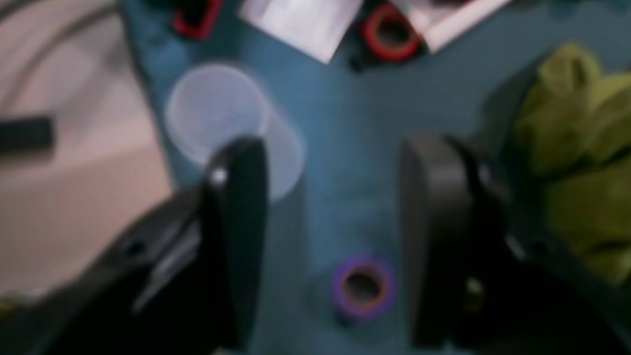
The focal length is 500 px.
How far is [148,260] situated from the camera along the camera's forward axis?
0.270 feet

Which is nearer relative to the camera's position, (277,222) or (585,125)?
(585,125)

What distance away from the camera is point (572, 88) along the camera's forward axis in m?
0.389

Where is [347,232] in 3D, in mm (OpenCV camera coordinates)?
(28, 48, 423)

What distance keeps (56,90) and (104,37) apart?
6.4cm

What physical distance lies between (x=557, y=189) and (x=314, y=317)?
22.2 centimetres

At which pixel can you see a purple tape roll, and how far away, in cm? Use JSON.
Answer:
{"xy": [363, 289], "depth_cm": 40.9}

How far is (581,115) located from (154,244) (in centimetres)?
36.5

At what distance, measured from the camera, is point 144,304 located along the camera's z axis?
0.078 m

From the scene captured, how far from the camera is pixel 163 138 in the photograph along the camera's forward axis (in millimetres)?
444

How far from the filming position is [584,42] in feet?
1.434

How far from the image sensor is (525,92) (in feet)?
1.420

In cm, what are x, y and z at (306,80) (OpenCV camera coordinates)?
(-0.7, -8.5, 44.9)

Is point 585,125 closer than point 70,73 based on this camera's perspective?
Yes

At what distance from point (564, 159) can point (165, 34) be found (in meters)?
0.352

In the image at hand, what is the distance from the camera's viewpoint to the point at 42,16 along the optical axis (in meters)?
0.476

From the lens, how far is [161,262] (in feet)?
0.273

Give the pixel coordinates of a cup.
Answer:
(230,123)
